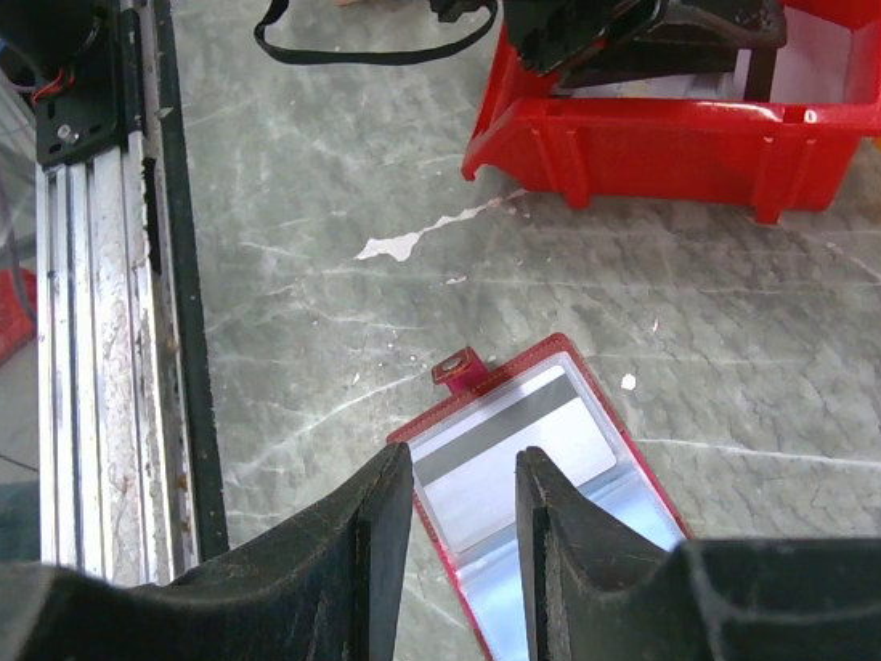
Q: If the metal rail at pixel (x=98, y=289) and the pocket at pixel (x=515, y=422) swapped places, which way would the metal rail at pixel (x=98, y=289) have to move across the image, left or right?
A: right
Q: Which side of the metal rail at pixel (x=98, y=289) needs a block so the pocket at pixel (x=515, y=422) can't slide sideways into it, right or left, from the camera's view?
A: right
